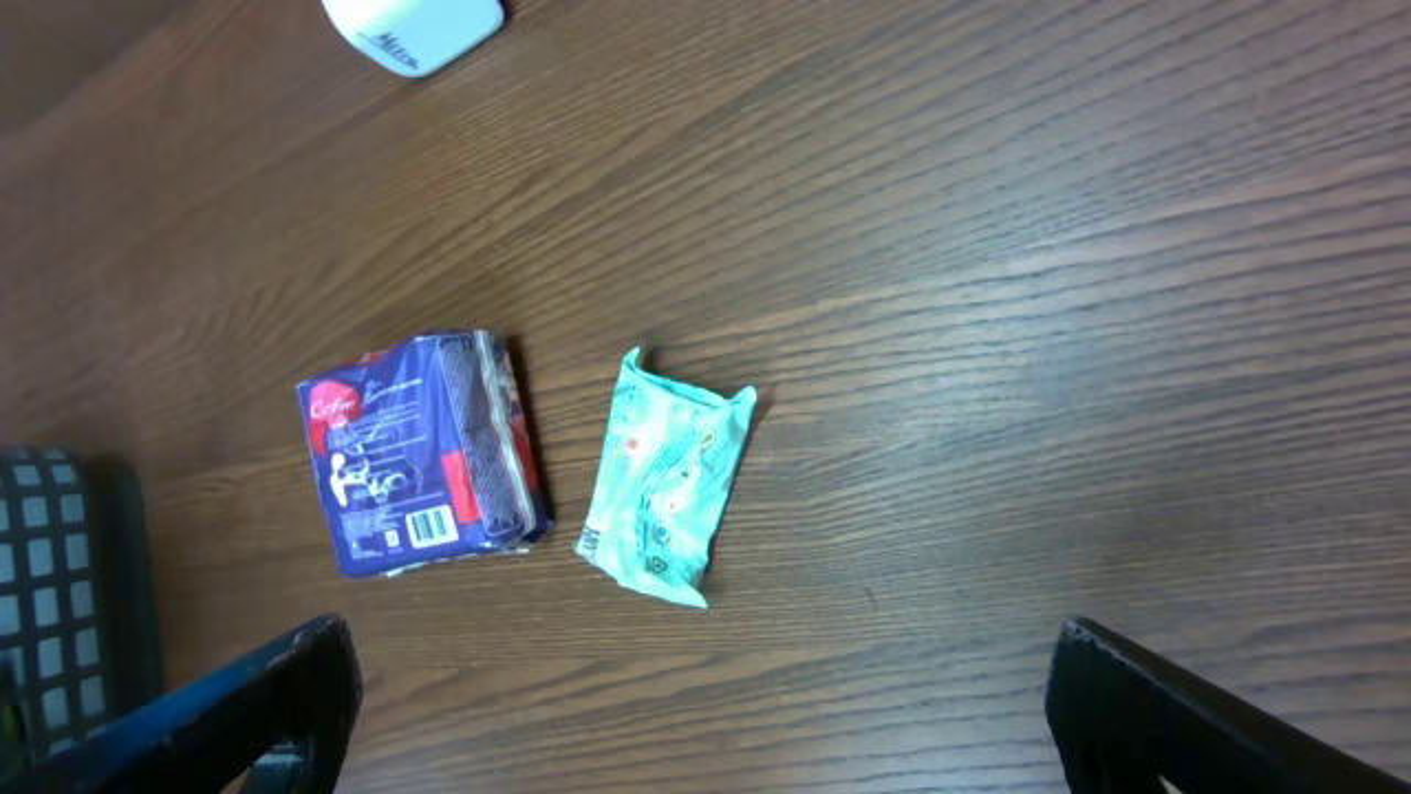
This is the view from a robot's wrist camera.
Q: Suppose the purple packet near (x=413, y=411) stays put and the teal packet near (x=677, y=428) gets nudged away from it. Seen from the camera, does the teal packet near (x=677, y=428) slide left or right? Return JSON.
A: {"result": "right"}
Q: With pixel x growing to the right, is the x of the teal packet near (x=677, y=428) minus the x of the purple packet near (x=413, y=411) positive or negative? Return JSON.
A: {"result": "positive"}
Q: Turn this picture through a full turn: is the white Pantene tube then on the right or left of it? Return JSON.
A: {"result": "left"}
